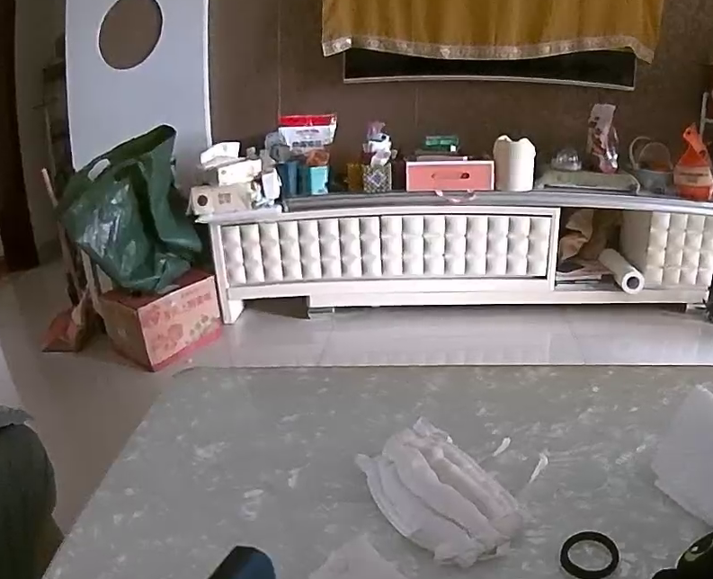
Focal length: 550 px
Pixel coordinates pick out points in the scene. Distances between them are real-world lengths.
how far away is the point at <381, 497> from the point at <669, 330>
1.5 m or so.

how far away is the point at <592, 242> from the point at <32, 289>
2.8 m or so.

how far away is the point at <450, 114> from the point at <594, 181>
0.6 m or so.

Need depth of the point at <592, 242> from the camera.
Roughly 1.9 m.

